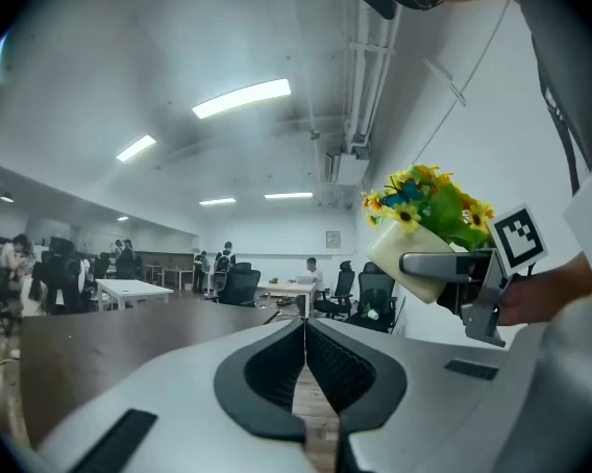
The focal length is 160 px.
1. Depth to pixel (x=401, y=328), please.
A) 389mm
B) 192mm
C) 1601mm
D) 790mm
C
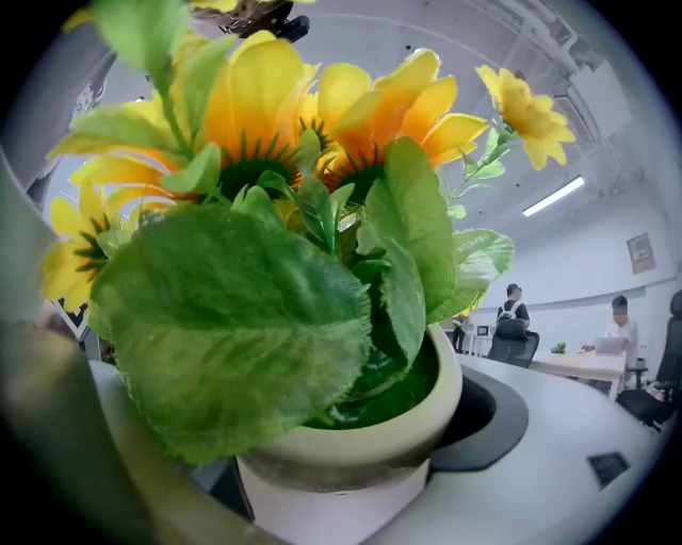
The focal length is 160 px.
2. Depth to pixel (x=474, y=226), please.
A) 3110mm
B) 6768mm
A
